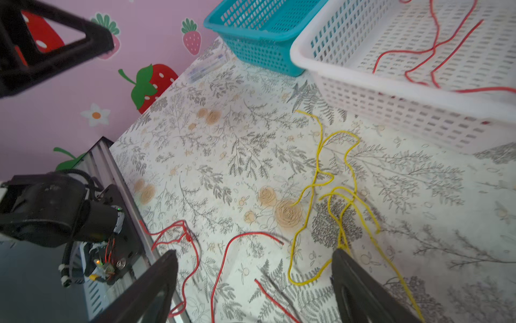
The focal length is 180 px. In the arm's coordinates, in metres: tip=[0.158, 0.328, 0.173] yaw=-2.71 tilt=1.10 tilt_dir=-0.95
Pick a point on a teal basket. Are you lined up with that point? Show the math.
Teal basket: pixel (260, 35)
Spot straight below the gripper: (297, 276)
Error right in the picture ≈ 0.002 m
Error up in the picture ≈ 0.301 m
Picture right, in the arm's axes = (cos(yaw), sin(yaw)) = (cos(-2.71), sin(-2.71)) = (-0.908, -0.418)
Picture up, in the arm's axes = (-sin(yaw), cos(yaw)) = (0.418, -0.908)
Move = error right × picture right + error up × picture up = 0.002 × (-0.908, -0.418) + 0.301 × (0.418, -0.908) = (0.124, -0.274) m
New position = tip + move = (0.158, 0.328) + (0.124, -0.274) = (0.282, 0.054) m
Length of the move = √(0.124² + (-0.274)²) = 0.301 m
Lined up (within 0.02 m)? 0.301 ≥ 0.02, so no
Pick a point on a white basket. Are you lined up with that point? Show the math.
White basket: pixel (355, 29)
Spot straight below the gripper: (297, 276)
Error right in the picture ≈ 0.153 m
Error up in the picture ≈ 0.326 m
Picture right, in the arm's axes = (cos(yaw), sin(yaw)) = (cos(-2.71), sin(-2.71)) = (-0.908, -0.418)
Picture up, in the arm's axes = (-sin(yaw), cos(yaw)) = (0.418, -0.908)
Move = error right × picture right + error up × picture up = 0.153 × (-0.908, -0.418) + 0.326 × (0.418, -0.908) = (-0.003, -0.360) m
New position = tip + move = (0.158, 0.328) + (-0.003, -0.360) = (0.155, -0.032) m
Length of the move = √((-0.003)² + (-0.360)²) = 0.360 m
Lined up (within 0.02 m)? 0.360 ≥ 0.02, so no
